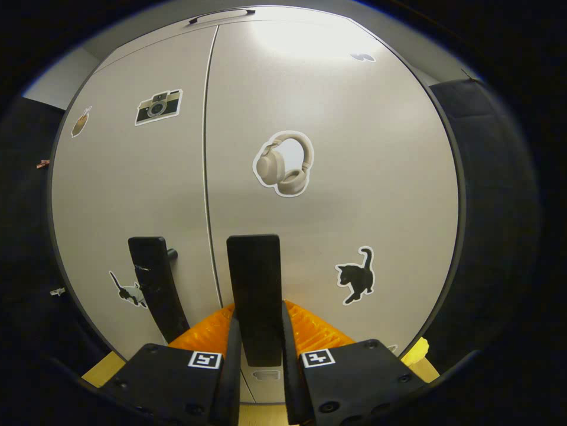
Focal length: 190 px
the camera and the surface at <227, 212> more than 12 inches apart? no
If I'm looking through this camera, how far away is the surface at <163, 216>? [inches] The surface at <163, 216> sits about 5.1 inches away.
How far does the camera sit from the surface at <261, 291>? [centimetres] Looks like 10.7 centimetres.
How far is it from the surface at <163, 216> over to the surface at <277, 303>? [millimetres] Somewhere around 115 millimetres.
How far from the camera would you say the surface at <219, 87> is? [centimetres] Its depth is about 12.5 centimetres.
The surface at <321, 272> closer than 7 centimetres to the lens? no
